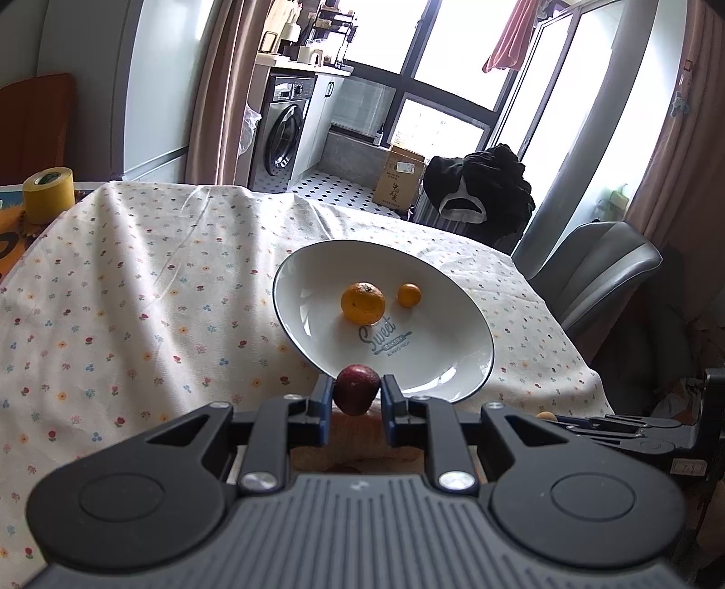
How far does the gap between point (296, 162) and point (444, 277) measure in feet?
6.944

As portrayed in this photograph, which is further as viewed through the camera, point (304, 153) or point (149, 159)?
point (304, 153)

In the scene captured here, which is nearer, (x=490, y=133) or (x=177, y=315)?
(x=177, y=315)

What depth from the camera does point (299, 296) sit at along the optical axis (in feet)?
0.982

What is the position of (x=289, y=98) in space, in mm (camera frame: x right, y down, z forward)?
(-360, -1090, 1541)

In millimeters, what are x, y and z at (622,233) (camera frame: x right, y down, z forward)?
(974, -254, 932)

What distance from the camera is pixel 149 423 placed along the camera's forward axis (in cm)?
18.4

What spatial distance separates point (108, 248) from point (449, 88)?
279.8 cm

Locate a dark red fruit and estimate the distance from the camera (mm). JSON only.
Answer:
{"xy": [357, 388], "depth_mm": 133}

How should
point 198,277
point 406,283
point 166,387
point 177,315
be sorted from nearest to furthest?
point 166,387 → point 177,315 → point 198,277 → point 406,283

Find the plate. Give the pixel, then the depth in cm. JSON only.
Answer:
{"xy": [453, 376], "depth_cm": 28.3}

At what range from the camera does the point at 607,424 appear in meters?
0.231

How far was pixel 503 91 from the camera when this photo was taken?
2127 mm

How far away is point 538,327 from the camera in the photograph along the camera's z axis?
1.413 feet

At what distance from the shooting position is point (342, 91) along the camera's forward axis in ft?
8.053

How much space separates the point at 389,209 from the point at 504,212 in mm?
1440

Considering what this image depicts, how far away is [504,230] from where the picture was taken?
3.898ft

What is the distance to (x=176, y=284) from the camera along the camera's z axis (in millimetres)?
288

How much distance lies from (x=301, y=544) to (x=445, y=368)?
27.4 cm
